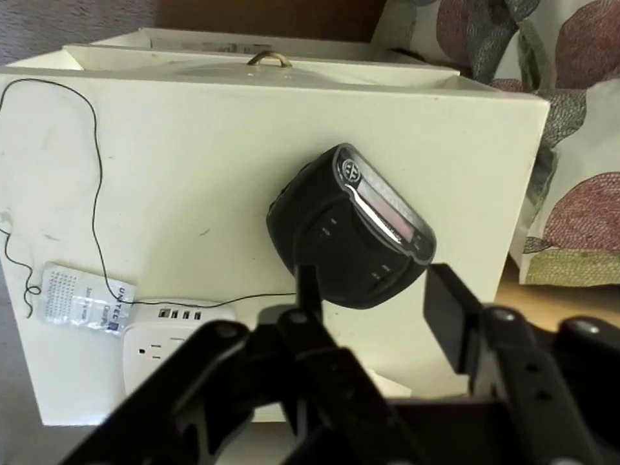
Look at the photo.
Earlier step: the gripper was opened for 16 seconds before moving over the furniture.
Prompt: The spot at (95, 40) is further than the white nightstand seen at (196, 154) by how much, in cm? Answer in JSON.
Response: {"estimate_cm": 57.5}

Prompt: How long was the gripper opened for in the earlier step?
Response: 16 seconds

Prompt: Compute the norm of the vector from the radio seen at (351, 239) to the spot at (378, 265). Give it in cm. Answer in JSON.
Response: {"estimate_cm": 3.4}

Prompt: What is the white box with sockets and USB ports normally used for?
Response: It is used to plug in and charge electrical devices.

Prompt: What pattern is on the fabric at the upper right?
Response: It has large rounded, leaf-like shapes in muted red, grey and green on a pale background.

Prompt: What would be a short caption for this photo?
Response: Gripper above a cluttered white nightstand

